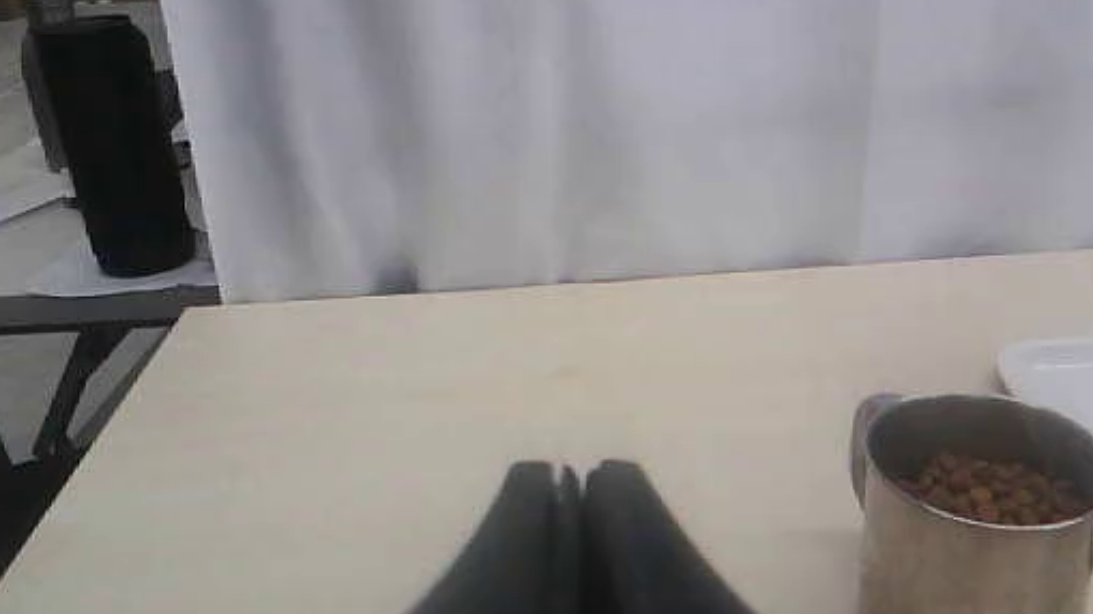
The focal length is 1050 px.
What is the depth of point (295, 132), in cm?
64.9
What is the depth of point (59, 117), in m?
0.739
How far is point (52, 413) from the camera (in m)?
1.102
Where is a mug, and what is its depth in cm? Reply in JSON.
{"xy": [980, 569], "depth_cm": 33.8}
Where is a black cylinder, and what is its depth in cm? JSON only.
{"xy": [110, 147], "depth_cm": 74.4}
